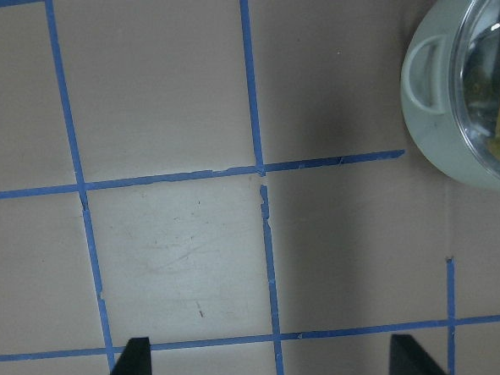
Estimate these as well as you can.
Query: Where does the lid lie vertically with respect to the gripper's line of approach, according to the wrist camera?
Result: Up by 17.8 cm
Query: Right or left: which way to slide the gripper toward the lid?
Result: Right
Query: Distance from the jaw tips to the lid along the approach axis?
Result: 30.0 cm
